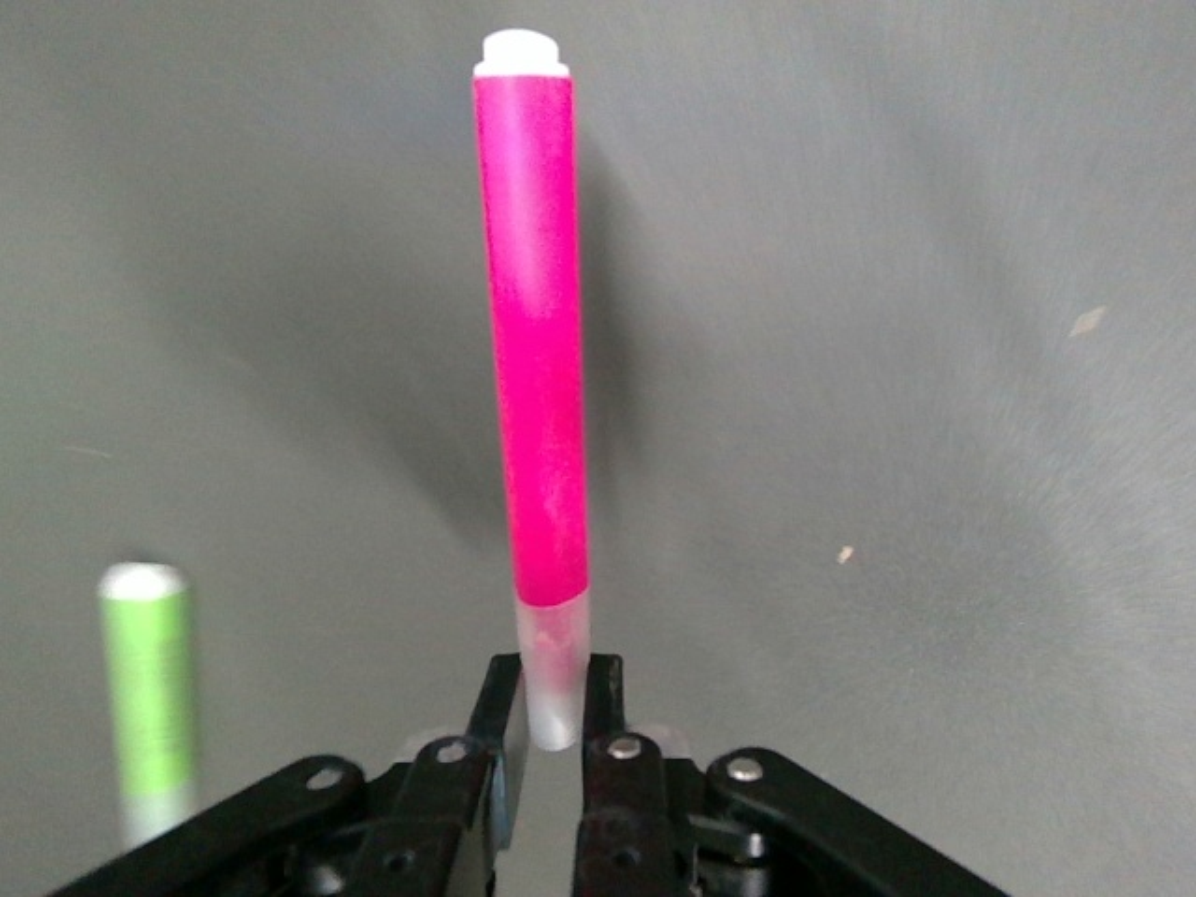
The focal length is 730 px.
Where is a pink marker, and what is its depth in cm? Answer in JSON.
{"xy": [533, 337], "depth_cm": 11.7}
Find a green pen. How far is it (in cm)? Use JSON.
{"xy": [152, 683], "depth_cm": 24.4}
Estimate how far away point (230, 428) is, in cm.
20.7
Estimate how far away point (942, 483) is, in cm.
16.7
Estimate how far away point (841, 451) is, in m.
0.17
